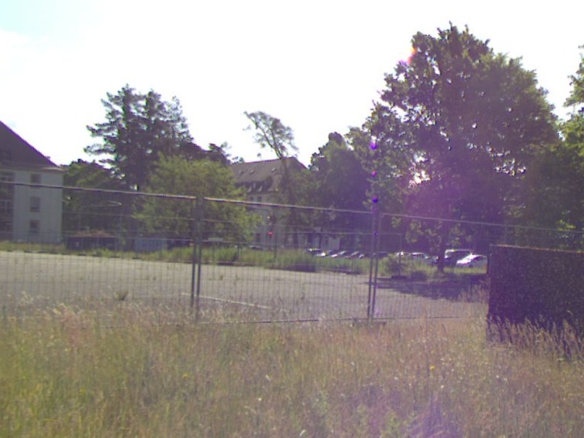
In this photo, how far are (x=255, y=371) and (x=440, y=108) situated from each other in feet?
104

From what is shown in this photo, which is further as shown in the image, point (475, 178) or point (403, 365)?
point (475, 178)

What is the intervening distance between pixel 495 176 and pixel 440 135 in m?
3.64

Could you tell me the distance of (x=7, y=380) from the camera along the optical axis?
626cm

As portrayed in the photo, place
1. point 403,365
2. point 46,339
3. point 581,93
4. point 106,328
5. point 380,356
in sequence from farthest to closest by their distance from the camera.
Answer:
point 581,93 → point 106,328 → point 46,339 → point 380,356 → point 403,365

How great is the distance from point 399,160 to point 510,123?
6.59m

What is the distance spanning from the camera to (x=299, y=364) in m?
6.39

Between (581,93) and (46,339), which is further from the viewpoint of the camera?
(581,93)

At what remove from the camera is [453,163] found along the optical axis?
37.0m

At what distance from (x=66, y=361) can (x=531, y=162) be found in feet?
83.2

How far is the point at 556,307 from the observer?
821 centimetres

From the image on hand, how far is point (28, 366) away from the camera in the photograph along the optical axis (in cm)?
643

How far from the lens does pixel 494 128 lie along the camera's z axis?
35.2 m

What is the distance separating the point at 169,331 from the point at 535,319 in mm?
3966

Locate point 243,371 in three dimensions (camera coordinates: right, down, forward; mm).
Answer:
(-372, 1166, 6393)

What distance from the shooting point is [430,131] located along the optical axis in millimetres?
35366

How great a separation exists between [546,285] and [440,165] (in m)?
25.6

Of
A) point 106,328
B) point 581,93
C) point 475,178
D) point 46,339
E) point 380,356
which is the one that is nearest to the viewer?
point 380,356

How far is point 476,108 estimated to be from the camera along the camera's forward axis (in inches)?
1312

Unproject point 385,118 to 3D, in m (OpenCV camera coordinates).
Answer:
(4.60, -4.64, 38.41)

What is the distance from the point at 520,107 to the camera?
32.8 meters

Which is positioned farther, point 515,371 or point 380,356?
point 380,356

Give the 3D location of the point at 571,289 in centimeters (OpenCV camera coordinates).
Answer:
(291, 70, 805)
